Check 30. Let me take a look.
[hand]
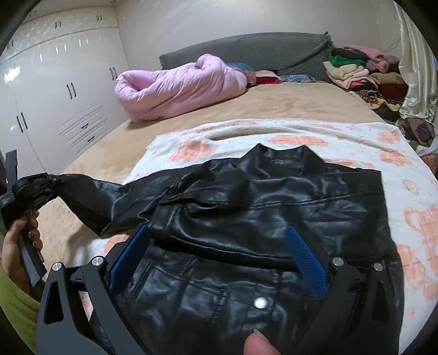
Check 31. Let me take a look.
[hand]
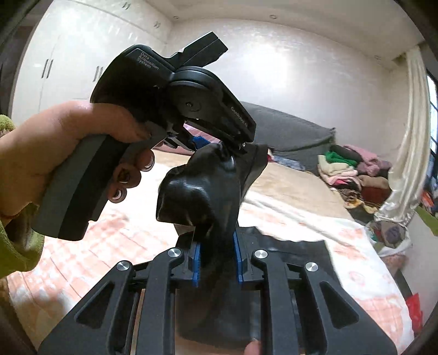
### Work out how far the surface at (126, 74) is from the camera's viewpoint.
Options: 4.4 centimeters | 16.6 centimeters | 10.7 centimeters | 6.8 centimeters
6.8 centimeters

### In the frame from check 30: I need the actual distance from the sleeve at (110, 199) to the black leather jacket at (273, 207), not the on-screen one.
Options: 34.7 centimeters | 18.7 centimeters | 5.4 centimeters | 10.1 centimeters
34.7 centimeters

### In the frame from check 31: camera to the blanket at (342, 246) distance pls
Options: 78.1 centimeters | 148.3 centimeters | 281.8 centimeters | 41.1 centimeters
41.1 centimeters

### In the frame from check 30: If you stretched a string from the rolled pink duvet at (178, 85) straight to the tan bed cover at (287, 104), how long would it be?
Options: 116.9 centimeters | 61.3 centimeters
61.3 centimeters

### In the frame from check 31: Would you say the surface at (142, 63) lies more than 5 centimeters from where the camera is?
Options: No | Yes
Yes

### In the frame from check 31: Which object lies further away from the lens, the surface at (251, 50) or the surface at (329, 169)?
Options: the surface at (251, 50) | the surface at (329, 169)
the surface at (251, 50)

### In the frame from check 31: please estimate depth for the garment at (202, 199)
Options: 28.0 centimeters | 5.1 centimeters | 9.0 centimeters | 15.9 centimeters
9.0 centimeters

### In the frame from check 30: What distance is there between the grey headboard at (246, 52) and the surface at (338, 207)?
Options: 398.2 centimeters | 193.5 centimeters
193.5 centimeters

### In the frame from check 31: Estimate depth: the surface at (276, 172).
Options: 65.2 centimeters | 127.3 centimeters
127.3 centimeters

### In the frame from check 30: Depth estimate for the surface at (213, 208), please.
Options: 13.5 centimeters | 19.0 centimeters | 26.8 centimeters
26.8 centimeters

